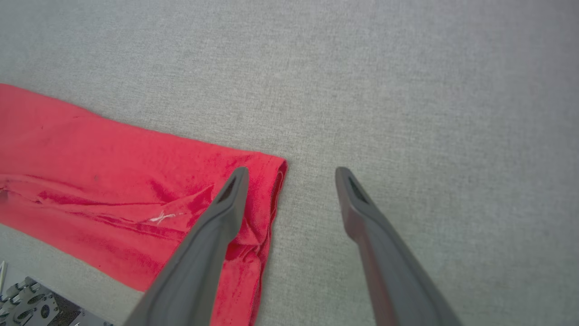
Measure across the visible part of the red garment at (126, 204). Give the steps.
Real size: about 12.6 cm
Endpoints: (108, 274), (147, 130)
Apparent size = sqrt((147 - 108)^2 + (274 - 130)^2) = 149 px
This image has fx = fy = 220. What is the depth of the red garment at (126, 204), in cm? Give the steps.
Distance = focal length * real size / apparent size = 220 * 12.6 / 149 = 18.6 cm
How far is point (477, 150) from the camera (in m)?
0.157
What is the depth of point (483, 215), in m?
0.147
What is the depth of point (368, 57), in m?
0.187
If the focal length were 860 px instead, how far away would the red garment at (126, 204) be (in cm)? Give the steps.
Distance = focal length * real size / apparent size = 860 * 12.6 / 149 = 72.7 cm
